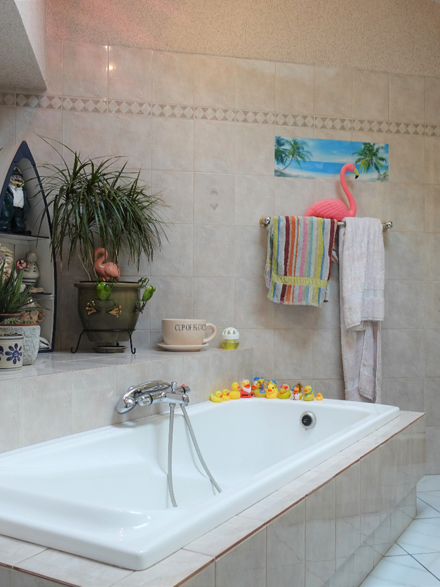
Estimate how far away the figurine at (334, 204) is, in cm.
286.7
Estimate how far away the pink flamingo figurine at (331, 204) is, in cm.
286.7
